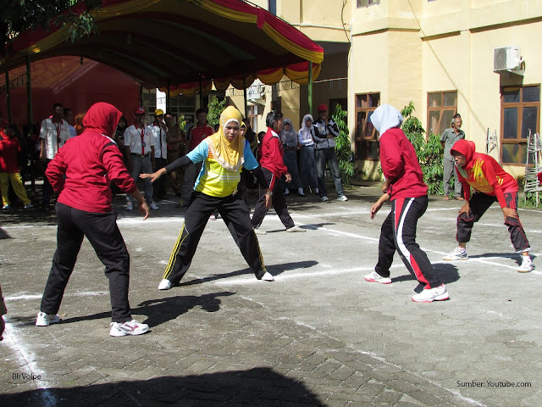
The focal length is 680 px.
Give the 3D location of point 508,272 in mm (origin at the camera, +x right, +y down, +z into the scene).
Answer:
(2684, 780, 7637)

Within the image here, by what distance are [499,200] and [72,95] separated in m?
16.3

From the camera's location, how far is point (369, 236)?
34.0ft

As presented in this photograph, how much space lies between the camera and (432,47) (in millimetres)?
18438

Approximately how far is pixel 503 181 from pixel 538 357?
3.23 meters

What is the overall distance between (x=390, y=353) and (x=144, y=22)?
498 inches

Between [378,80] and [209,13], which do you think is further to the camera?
[378,80]

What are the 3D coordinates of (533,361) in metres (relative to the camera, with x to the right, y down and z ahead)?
(1.85, 1.11, 4.77)

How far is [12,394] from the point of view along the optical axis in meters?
4.21

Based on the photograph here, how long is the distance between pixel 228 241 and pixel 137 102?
13651 mm

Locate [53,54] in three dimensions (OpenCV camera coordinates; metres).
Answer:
(-5.67, -3.88, 17.62)

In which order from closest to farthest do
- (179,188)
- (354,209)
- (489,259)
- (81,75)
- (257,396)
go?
(257,396), (489,259), (354,209), (179,188), (81,75)

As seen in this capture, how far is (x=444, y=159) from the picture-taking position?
15.5 meters

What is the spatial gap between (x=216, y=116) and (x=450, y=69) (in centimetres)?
937

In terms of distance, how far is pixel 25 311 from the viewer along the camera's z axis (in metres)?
6.08

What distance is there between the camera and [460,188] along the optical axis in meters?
15.2

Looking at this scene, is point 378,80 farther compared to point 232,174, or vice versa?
point 378,80

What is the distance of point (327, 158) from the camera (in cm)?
1530

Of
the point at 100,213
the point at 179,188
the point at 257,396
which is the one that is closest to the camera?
the point at 257,396

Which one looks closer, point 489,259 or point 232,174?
point 232,174

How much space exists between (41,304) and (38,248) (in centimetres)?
388

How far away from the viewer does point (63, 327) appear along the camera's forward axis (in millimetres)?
5590

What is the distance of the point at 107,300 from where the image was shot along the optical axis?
21.2ft
